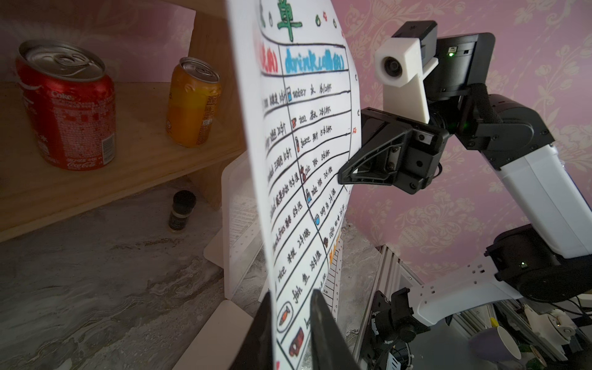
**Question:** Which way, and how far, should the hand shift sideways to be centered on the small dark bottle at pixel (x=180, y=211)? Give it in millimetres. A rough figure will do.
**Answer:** left by 225 millimeters

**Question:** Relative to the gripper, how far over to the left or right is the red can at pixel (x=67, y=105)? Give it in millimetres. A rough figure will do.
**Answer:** left by 202 millimeters

